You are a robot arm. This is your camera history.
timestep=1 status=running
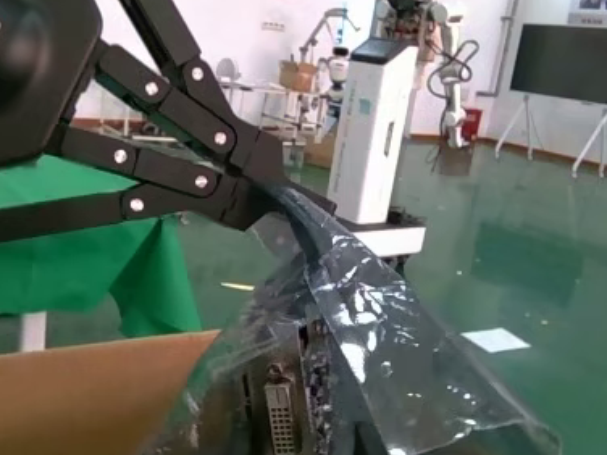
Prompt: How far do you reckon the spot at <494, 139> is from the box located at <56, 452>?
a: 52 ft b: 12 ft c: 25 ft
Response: c

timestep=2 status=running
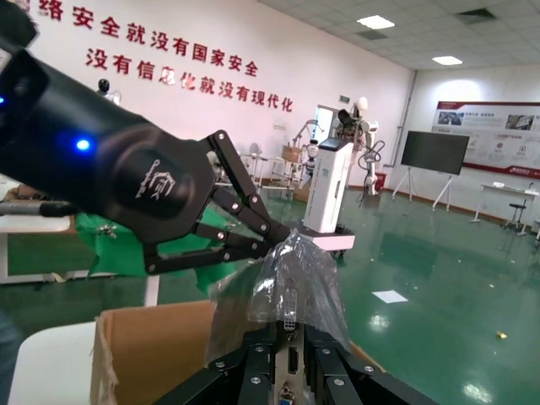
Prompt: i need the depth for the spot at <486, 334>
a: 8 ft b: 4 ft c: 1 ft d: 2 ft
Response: a

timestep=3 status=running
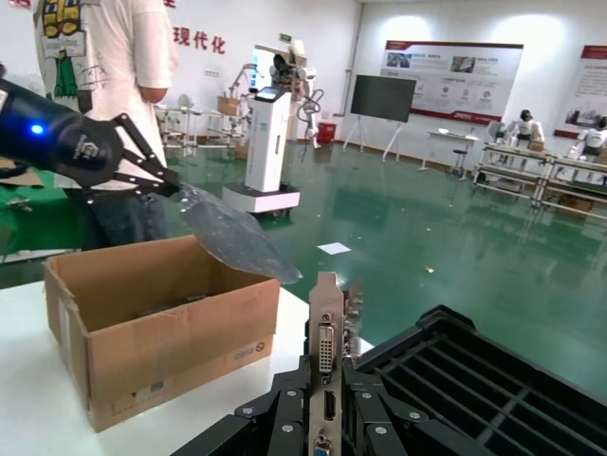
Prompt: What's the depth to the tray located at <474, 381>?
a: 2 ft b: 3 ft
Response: a

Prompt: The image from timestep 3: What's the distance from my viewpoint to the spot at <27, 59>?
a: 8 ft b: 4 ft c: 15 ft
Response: c

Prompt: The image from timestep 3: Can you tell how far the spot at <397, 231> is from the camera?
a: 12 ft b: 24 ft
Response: a

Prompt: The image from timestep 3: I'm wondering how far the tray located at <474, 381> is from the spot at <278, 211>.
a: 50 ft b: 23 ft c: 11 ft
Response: c

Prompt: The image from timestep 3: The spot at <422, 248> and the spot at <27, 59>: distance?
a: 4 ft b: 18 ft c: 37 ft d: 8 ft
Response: b

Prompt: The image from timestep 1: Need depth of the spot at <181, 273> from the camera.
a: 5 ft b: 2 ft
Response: a

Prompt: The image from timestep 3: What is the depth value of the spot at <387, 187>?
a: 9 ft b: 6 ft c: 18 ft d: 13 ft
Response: c

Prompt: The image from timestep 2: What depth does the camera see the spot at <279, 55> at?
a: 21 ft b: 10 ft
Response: a

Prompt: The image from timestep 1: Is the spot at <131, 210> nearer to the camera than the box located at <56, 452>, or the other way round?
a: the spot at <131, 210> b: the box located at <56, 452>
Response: a

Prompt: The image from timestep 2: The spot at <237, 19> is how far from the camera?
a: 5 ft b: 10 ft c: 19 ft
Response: c

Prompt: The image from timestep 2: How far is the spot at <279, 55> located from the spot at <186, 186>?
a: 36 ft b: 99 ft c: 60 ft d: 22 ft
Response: d

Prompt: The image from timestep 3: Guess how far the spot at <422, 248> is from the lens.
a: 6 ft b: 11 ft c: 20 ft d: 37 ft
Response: b

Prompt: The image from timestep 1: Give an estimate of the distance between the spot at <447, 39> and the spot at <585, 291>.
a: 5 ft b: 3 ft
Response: a

